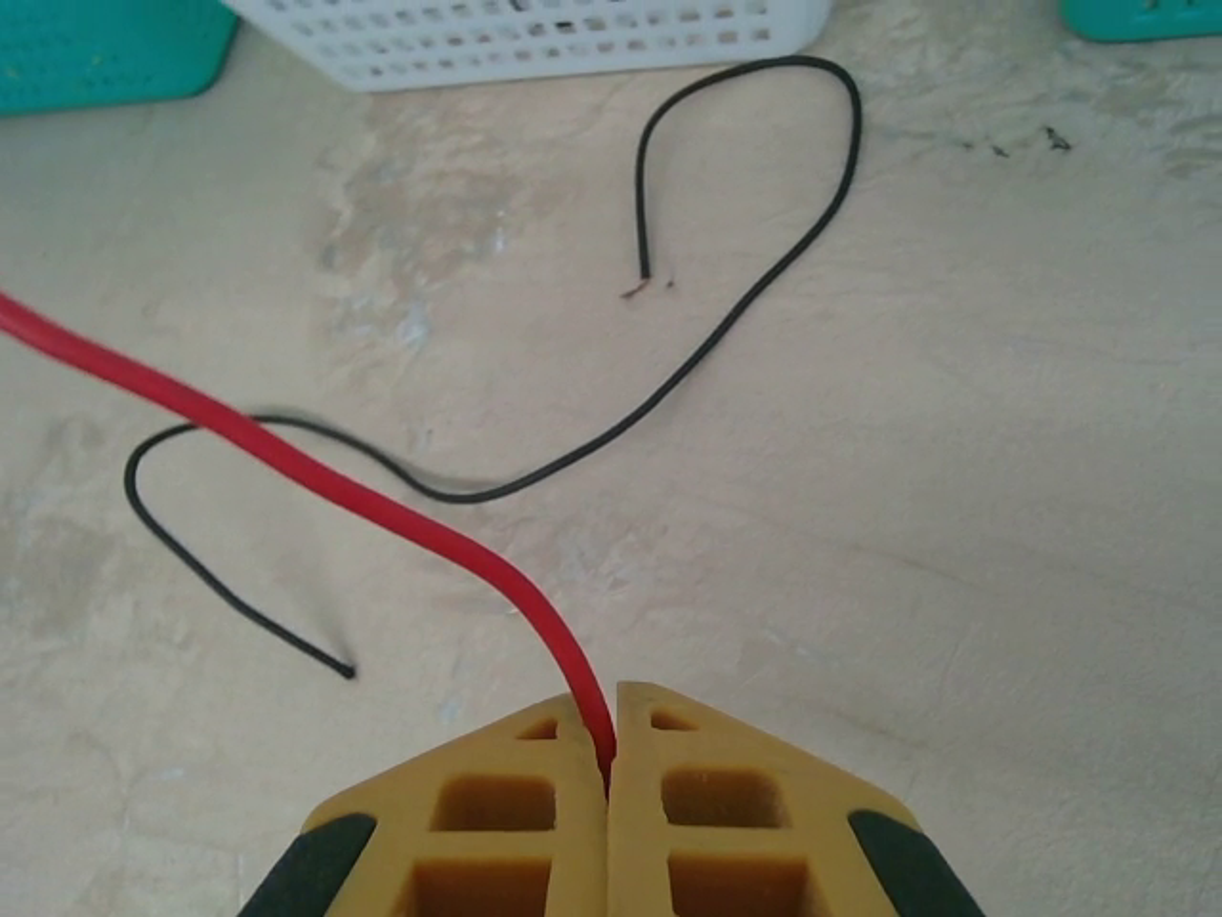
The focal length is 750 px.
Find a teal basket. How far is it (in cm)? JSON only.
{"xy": [69, 52], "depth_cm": 30.9}
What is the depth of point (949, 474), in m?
0.206
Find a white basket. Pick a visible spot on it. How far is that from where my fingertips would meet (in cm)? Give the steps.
Where the fingertips would meet: at (612, 725), depth ≈ 9.4 cm
White basket: at (379, 46), depth ≈ 26.9 cm
Forward = object depth − fingertip depth = 26.9 − 9.4 = 17.5 cm
Right of the fingertips ≈ -8.3 cm
Down from the fingertips ≈ -18.0 cm
Distance = √(forward² + right² + down²) = √(17.5² + (-8.3)² + (-18.0)²) = 26.4 cm
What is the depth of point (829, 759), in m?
0.191
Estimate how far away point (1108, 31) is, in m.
0.227
